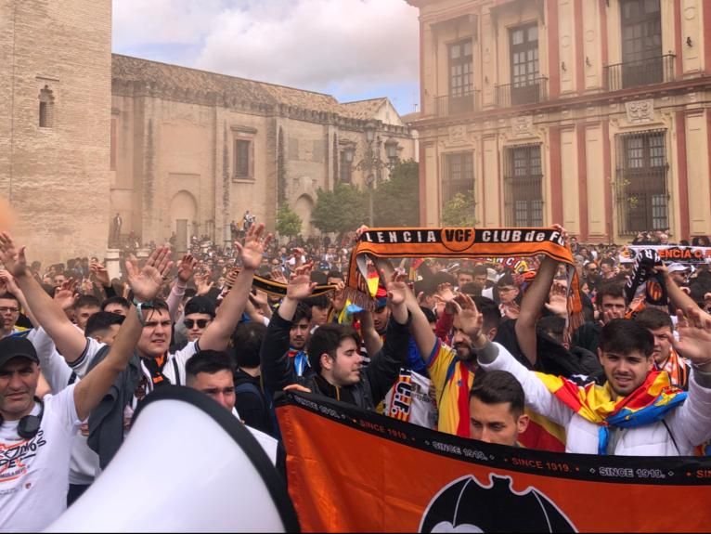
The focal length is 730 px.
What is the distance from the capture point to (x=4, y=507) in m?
2.98

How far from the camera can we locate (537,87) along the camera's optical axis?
24.7m

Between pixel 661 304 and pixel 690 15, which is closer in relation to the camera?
pixel 661 304

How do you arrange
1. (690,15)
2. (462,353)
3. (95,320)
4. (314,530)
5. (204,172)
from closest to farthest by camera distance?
(314,530), (462,353), (95,320), (690,15), (204,172)

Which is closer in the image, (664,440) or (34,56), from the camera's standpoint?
(664,440)

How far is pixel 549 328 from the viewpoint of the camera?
17.1 feet

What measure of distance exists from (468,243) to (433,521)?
2.20 meters

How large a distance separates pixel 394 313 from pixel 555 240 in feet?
3.78

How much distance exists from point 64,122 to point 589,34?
697 inches

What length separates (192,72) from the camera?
42.5m

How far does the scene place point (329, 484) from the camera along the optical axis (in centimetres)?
303

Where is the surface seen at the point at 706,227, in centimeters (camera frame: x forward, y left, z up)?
(2156, -1040, 118)

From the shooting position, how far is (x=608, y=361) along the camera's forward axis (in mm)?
3209

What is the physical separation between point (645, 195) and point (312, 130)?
87.1 ft

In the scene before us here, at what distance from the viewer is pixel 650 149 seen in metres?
23.1

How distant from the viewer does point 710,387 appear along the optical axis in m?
2.70

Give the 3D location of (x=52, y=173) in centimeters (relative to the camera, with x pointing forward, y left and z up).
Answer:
(2466, 1026, 317)

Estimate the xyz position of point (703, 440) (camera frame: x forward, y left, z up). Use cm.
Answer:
(281, -134, -67)

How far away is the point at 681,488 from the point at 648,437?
0.32 metres

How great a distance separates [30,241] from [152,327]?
22037 mm

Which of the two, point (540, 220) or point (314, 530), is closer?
point (314, 530)

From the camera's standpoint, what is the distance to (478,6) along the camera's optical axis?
81.6 feet

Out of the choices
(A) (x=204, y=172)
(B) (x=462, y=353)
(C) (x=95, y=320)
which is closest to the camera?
(B) (x=462, y=353)
